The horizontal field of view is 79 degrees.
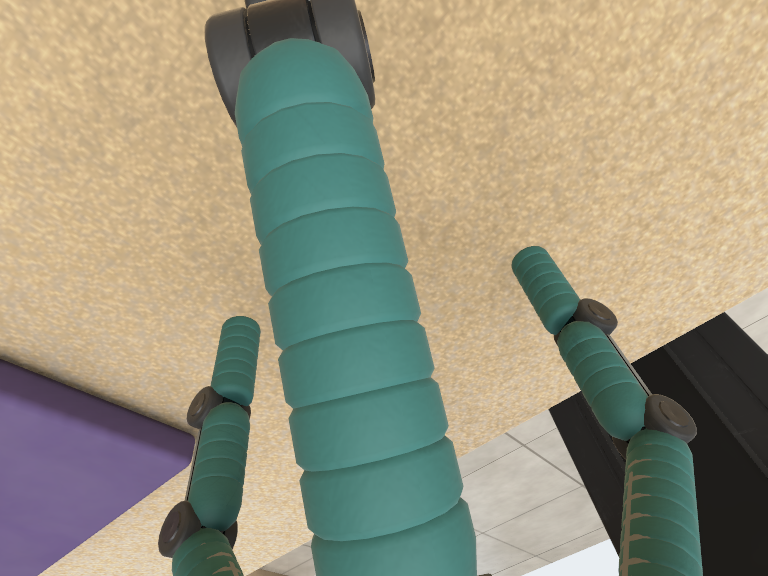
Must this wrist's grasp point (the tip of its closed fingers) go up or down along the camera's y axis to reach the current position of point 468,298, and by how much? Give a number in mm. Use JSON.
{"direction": "down", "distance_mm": 29}

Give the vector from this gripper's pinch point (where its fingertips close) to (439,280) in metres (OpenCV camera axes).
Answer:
(0.035, 0.020, 0.060)

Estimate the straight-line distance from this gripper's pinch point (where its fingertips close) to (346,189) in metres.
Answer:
0.13

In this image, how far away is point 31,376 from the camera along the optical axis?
23.2 cm

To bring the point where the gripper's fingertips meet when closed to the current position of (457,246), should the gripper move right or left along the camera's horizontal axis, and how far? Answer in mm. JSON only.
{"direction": "right", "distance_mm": 42}

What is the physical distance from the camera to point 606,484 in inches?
22.54

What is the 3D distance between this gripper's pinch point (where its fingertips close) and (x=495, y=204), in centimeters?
6.9

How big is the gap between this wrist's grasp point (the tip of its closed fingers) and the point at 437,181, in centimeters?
4.4

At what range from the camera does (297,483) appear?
34.2 cm

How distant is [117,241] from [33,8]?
3.36 inches

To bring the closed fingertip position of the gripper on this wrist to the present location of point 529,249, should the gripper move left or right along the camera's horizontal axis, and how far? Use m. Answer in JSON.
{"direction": "right", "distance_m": 0.065}

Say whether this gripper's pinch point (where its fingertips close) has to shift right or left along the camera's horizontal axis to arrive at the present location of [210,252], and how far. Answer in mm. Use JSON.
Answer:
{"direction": "left", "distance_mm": 69}

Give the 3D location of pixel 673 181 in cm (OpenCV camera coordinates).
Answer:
(13.3, -4.9, 21.5)

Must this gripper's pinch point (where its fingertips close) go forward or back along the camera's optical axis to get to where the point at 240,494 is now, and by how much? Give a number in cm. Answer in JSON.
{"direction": "back", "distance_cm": 2.9}

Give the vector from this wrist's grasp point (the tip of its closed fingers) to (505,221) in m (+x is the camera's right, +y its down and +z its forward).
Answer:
(0.063, -0.007, 0.043)

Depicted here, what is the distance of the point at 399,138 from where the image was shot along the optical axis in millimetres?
185

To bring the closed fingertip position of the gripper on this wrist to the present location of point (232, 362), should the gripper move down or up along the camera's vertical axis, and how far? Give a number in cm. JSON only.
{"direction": "down", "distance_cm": 5.2}

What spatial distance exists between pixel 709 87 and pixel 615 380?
133 mm

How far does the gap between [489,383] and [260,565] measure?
0.959ft

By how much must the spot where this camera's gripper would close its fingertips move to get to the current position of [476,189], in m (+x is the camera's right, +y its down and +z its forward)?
(0.047, -0.019, 0.030)
